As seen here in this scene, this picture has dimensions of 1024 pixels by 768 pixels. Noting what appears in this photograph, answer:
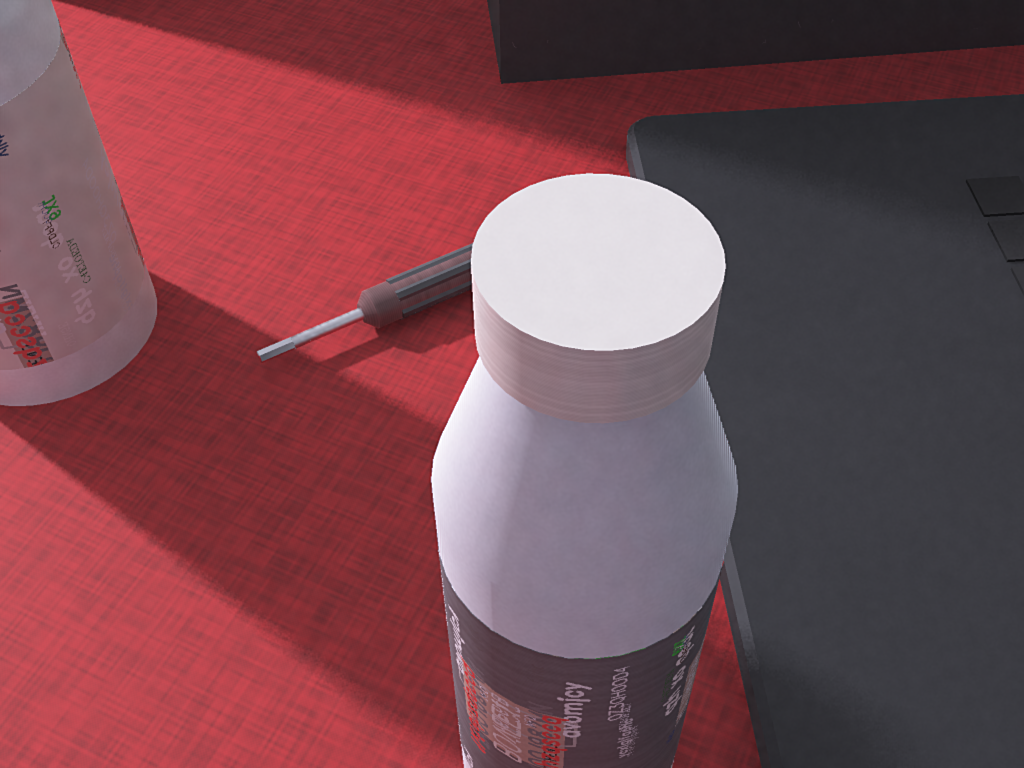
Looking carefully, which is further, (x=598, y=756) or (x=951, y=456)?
(x=951, y=456)

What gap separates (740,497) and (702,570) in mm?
117

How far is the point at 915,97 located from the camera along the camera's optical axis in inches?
15.45

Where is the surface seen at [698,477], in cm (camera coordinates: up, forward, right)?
(-1.2, 15.2, 2.5)

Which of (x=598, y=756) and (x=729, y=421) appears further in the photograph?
(x=729, y=421)

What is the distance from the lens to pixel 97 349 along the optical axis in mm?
307

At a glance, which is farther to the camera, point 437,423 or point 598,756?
point 437,423

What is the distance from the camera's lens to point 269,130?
38.5 cm

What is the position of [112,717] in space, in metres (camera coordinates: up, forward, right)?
(-0.074, 0.253, -0.088)

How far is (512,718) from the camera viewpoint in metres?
0.19

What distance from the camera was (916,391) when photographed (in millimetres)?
294

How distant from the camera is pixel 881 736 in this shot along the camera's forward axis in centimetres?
23.5

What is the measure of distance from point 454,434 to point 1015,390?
7.55 inches

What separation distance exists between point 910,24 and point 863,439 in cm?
18.8

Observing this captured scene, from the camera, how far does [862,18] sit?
1.298 ft

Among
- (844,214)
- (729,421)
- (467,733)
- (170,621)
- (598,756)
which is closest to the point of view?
(598,756)

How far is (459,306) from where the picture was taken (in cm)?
33.2

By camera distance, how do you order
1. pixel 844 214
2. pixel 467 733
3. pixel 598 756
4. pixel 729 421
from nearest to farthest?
pixel 598 756, pixel 467 733, pixel 729 421, pixel 844 214

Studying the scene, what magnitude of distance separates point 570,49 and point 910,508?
0.20 meters

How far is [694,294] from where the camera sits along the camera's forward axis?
13.1 cm

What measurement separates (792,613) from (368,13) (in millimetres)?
284

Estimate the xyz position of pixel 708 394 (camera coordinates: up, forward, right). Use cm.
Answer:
(-0.1, 15.3, 2.6)

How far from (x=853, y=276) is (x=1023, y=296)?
0.05 meters
